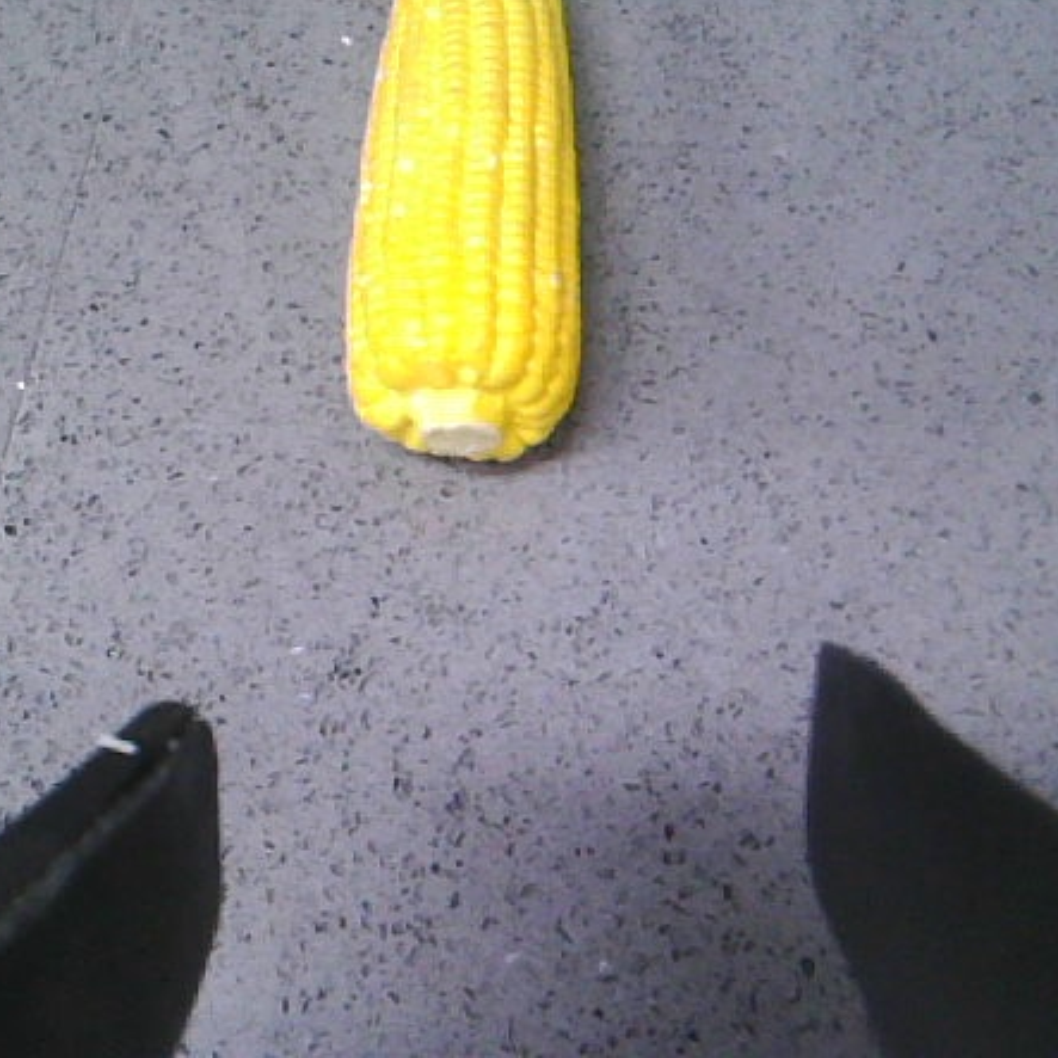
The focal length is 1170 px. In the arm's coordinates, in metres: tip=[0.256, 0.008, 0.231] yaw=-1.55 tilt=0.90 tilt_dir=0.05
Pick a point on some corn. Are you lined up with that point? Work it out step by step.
Corn: at (462, 187)
Spot straight below the gripper: (554, 962)
Offset right in the image ~ -0.014 m
Offset up in the image ~ 0.146 m
Image right, in the arm's axes = (cos(yaw), sin(yaw)) = (cos(-1.55), sin(-1.55)) = (0.021, -1.000)
Image up, in the arm's axes = (-sin(yaw), cos(yaw)) = (1.000, 0.021)
Move = offset right * image right + offset up * image up = -0.014 * (0.021, -1.000) + 0.146 * (1.000, 0.021) = (0.146, 0.017) m
Target = tip + move = (0.256, 0.008) + (0.146, 0.017) = (0.402, 0.025) m
Distance to move = sqrt(0.146**2 + 0.017**2) = 0.147 m
Lined up (within 0.02 m)? 0.147 >= 0.02, so no
